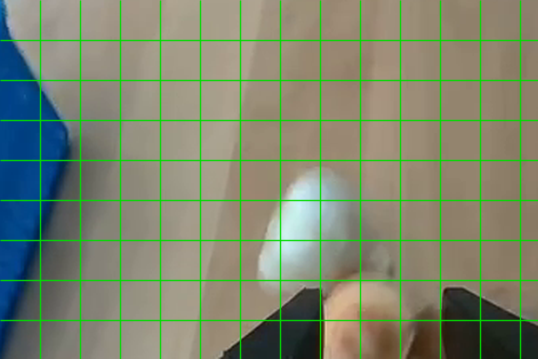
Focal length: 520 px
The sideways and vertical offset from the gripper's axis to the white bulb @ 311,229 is 17 millimetres to the left and 8 millimetres up.
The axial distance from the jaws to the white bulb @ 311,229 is 34 millimetres.
